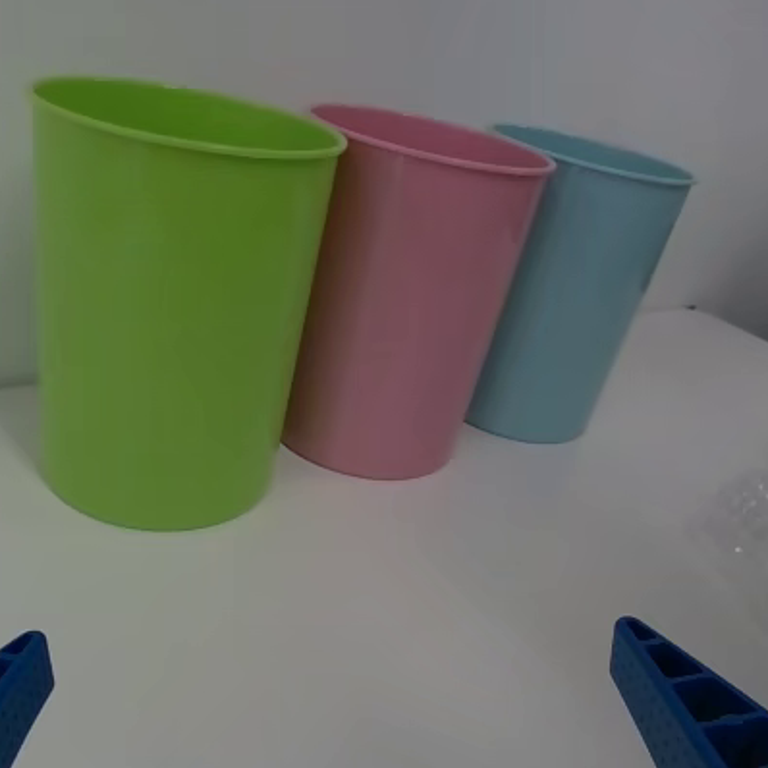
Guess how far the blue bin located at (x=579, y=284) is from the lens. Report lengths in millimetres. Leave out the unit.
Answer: 557
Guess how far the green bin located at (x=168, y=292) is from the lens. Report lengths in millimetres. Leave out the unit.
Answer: 354
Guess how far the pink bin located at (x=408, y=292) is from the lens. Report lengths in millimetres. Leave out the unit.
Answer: 450
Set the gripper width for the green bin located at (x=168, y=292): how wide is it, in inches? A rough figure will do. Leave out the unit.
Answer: 5
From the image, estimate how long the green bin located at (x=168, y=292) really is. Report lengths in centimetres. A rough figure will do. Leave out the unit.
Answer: 25
